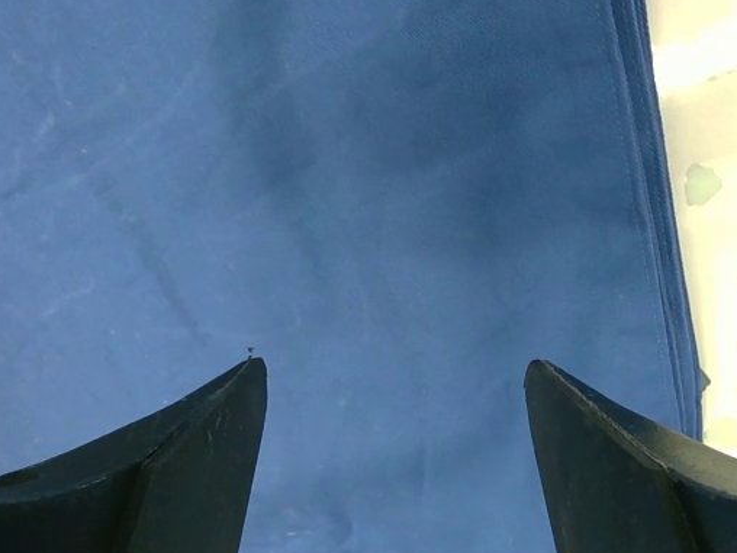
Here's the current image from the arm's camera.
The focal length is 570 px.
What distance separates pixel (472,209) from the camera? ~18.4 cm
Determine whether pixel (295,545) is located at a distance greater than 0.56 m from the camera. No
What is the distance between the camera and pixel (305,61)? ~16.9 cm
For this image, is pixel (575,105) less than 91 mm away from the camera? No
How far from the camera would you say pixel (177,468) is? ~9.0 cm
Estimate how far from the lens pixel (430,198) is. ~18.4 cm
